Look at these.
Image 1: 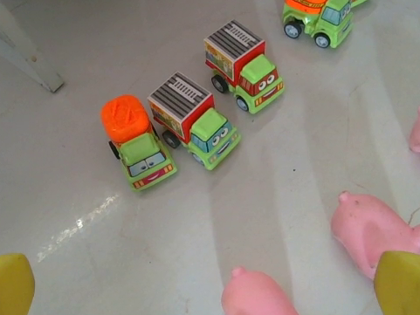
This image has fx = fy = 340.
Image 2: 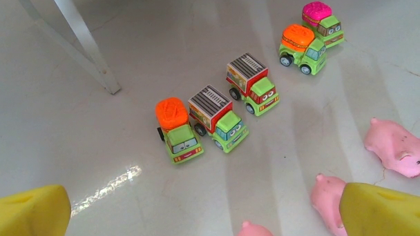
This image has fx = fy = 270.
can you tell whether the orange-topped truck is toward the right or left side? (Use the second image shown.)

right

